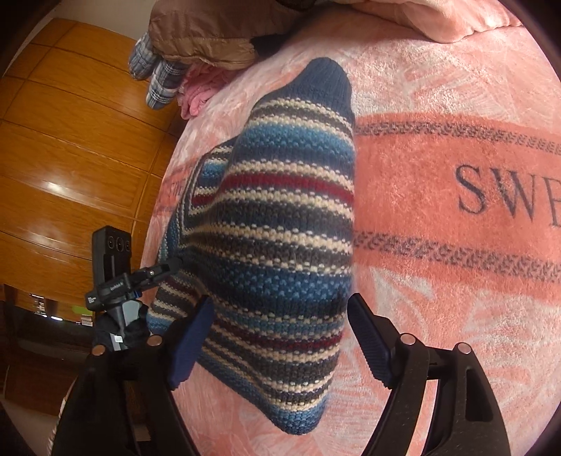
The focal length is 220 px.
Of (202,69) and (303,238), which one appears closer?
(303,238)

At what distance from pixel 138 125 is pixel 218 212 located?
184.9cm

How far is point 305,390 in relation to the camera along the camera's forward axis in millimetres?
108

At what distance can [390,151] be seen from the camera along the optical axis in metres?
0.160

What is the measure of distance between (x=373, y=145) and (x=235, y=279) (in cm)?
16.6

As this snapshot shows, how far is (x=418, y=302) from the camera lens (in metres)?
0.123

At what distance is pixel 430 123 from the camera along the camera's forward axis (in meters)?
0.137

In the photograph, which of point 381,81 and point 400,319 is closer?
point 400,319

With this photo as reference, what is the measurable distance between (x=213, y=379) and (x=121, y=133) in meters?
1.831

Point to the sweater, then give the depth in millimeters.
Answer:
(281,228), 121 millimeters

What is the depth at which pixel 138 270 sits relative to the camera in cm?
20.7

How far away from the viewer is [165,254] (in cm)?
27.5

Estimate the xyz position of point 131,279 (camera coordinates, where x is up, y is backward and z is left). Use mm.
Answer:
(-46, -197, 168)

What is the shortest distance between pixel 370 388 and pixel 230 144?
0.932 feet

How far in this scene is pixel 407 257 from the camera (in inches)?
5.32

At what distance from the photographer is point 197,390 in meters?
0.259

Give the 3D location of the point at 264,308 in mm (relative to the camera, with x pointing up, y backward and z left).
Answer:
(-40, -119, 9)

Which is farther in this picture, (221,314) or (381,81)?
(381,81)

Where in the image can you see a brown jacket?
(210, 39)
